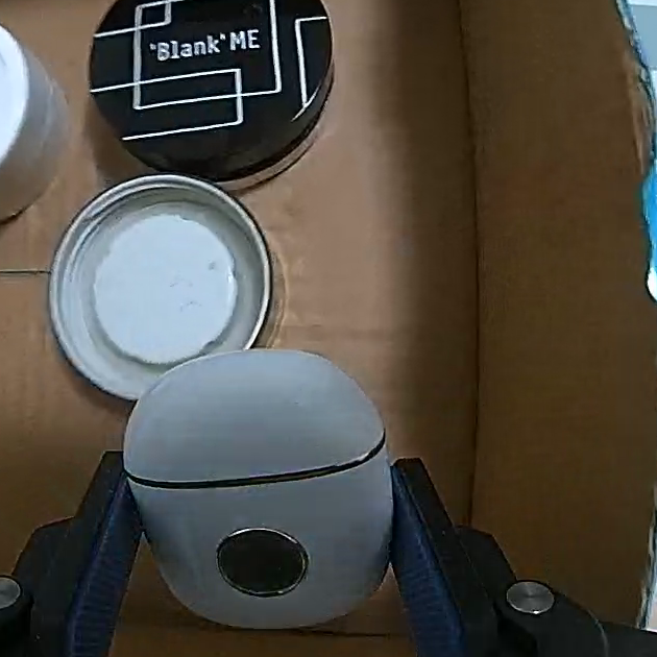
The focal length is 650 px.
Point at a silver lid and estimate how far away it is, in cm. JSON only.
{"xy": [163, 288], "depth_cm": 17.6}
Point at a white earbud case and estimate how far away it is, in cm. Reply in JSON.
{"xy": [262, 486], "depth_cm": 9.1}
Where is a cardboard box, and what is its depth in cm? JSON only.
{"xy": [559, 184], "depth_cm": 12.4}
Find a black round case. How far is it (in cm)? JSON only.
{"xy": [210, 64], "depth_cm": 17.3}
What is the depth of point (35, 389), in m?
0.207
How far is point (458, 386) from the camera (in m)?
0.190
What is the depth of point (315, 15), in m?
0.170
